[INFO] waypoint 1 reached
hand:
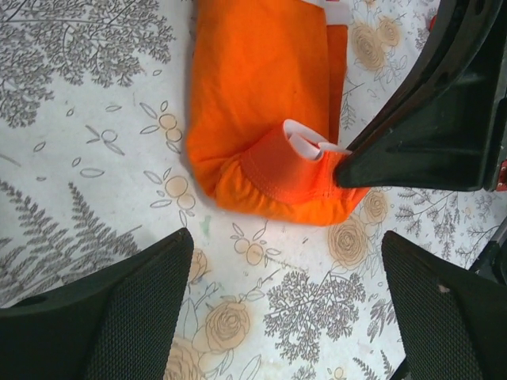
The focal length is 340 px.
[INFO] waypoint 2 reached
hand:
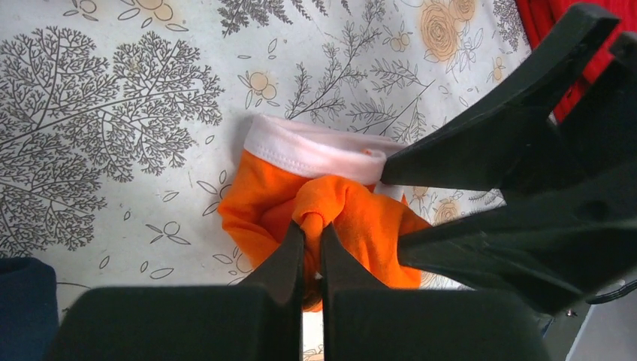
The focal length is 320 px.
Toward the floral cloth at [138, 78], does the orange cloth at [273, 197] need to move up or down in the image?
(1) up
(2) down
(1)
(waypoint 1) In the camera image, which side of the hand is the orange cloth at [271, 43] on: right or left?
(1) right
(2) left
(2)
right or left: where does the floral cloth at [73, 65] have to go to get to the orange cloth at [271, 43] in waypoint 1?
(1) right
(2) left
(1)
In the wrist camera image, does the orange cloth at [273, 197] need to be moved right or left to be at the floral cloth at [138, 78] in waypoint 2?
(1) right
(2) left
(2)
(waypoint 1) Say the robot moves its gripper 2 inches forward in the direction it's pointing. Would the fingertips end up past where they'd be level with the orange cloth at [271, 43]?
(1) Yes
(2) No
(2)
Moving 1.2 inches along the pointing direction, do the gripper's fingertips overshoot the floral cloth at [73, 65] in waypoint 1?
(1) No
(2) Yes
(1)
